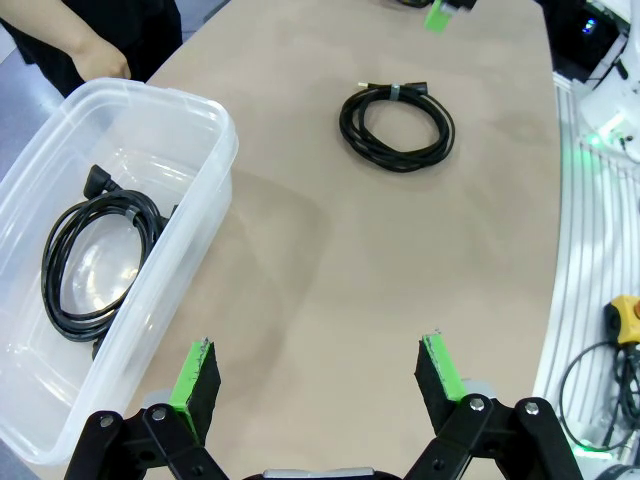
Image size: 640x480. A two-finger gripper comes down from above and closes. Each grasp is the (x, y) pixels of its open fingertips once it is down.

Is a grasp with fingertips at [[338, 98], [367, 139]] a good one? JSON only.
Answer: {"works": false, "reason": "finger_hits_object"}

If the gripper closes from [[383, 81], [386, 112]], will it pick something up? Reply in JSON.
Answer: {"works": true}

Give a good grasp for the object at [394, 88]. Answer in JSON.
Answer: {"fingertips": [[335, 107], [372, 118]]}

